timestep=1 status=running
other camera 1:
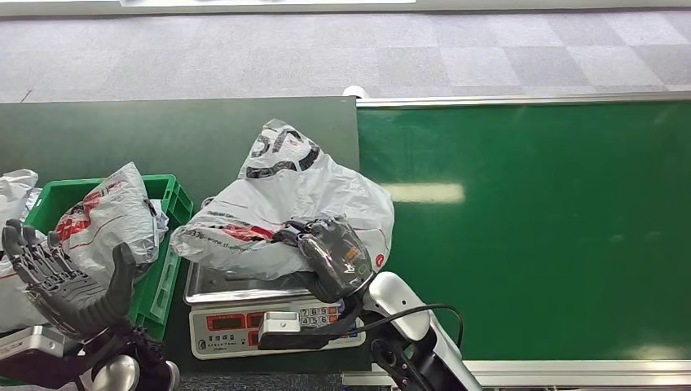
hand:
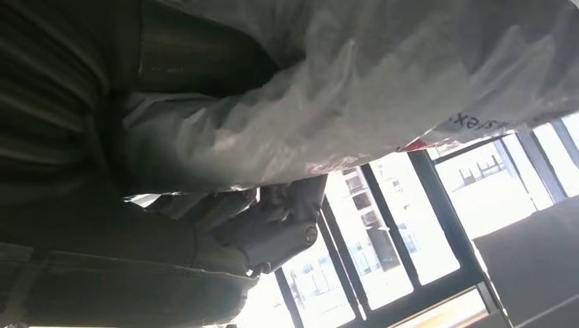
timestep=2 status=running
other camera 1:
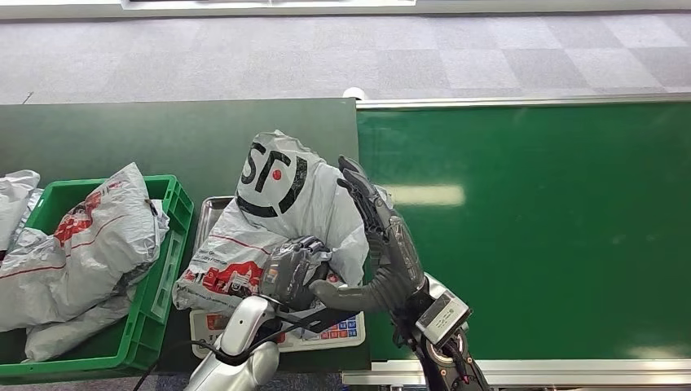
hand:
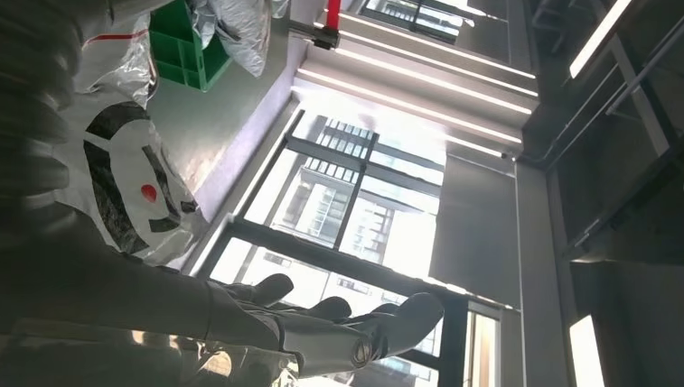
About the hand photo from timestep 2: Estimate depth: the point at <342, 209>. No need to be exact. 331 centimeters
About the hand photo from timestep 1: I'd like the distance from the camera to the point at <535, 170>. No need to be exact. 263 centimeters
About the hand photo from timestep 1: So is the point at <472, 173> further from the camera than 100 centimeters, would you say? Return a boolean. true
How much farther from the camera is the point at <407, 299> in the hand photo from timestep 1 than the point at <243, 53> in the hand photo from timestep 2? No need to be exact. 183 centimeters
